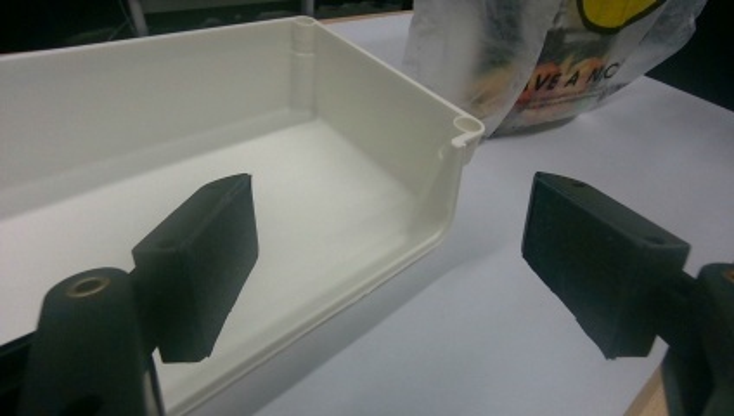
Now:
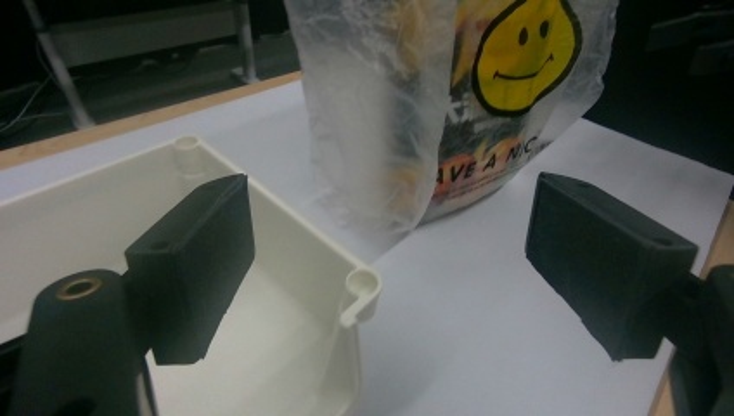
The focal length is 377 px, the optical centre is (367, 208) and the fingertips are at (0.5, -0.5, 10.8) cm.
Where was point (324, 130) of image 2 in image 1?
[428, 25]
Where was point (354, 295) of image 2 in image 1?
[461, 130]
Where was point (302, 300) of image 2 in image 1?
[391, 168]
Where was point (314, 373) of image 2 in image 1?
[401, 221]
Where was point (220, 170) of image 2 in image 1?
[331, 51]
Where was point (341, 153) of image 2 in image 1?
[442, 45]
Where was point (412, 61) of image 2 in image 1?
out of view
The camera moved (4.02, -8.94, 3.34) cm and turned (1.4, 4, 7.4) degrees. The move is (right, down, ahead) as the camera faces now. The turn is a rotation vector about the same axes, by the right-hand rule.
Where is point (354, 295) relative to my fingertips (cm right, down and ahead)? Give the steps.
In image 1: (461, 130)
Lens distortion: small
Corrected for the turn = (461, 130) rotated by (-1.4, -4, -7.4) degrees = (423, 131)
Parallax in y = 131 - 295 = -164 px
Pixels from centre = 131 - 208 = -77 px
Depth = (focal length * move down - pixels from centre * move ahead) / parallax = (377 * (-8.94) - (-77) * 3.34) / (-164) = (-3370.38 - (-257.18)) / (-164) = -3113.2 / (-164) = 19.0 cm
Right of the camera = (x - centre x) * depth / focal length = (354 - 367) * 19.0 / 377 = -0.7 cm
Down from the camera = (y - centre y) * depth / focal length = (295 - 208) * 19.0 / 377 = 4.4 cm
From the fingertips = (right, down, depth) - fingertips = (-0.7, 4.4, 19.0) - (0.5, -0.5, 10.8) = (-1.2, 4.9, 8.2) cm
Between the fingers? no
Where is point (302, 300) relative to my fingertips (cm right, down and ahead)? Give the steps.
In image 1: (391, 168)
Lens distortion: small
Corrected for the turn = (391, 168) rotated by (-1.4, -4, -7.4) degrees = (360, 176)
Parallax in y = 176 - 300 = -124 px
Pixels from centre = 176 - 208 = -32 px
Depth = (focal length * move down - pixels from centre * move ahead) / parallax = (377 * (-8.94) - (-32) * 3.34) / (-124) = (-3370.38 - (-106.88)) / (-124) = -3263.5 / (-124) = 26.3 cm
Right of the camera = (x - centre x) * depth / focal length = (302 - 367) * 26.3 / 377 = -4.5 cm
Down from the camera = (y - centre y) * depth / focal length = (300 - 208) * 26.3 / 377 = 6.4 cm
From the fingertips = (right, down, depth) - fingertips = (-4.5, 6.4, 26.3) - (0.5, -0.5, 10.8) = (-5.0, 6.9, 15.5) cm
Between the fingers? no
